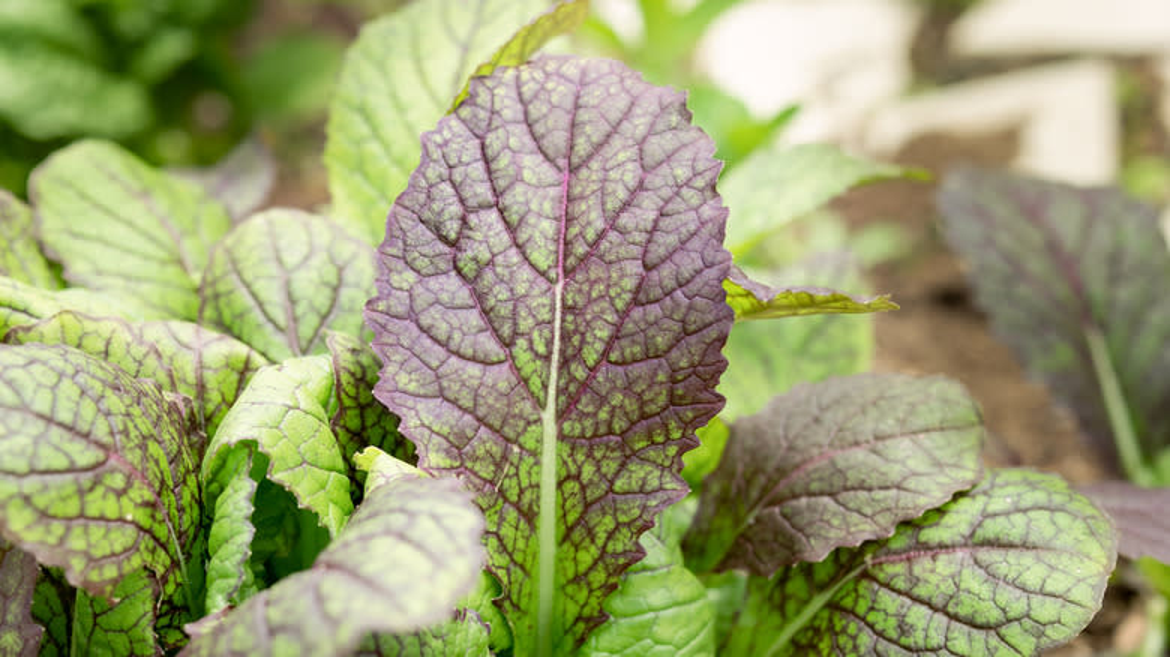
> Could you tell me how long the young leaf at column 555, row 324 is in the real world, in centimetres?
17.4 centimetres
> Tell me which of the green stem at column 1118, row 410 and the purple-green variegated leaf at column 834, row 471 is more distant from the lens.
The green stem
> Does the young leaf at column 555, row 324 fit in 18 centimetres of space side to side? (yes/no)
Yes
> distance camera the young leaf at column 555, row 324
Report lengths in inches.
15.3 inches
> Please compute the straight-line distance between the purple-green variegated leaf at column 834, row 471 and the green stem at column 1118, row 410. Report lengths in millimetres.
192 millimetres
